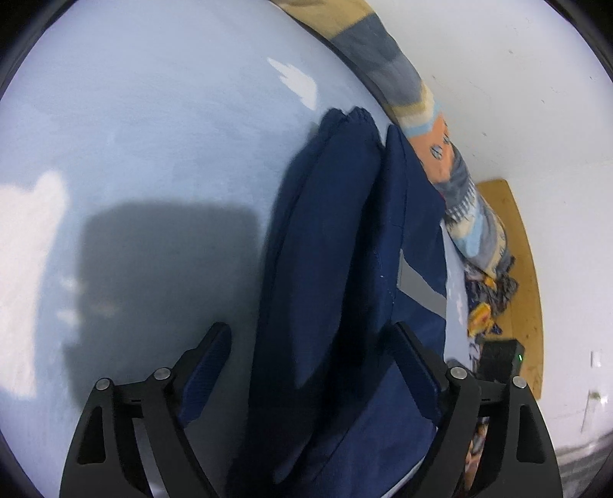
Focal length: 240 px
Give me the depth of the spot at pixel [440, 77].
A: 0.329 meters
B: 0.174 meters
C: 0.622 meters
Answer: C
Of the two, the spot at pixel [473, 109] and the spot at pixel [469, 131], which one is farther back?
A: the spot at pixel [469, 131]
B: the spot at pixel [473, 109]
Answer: A
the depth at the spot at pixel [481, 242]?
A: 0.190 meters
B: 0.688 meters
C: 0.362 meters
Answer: B
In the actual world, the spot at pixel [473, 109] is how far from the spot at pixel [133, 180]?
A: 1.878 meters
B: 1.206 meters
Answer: B
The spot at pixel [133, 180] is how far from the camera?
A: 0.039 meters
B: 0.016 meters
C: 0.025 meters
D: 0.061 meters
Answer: D
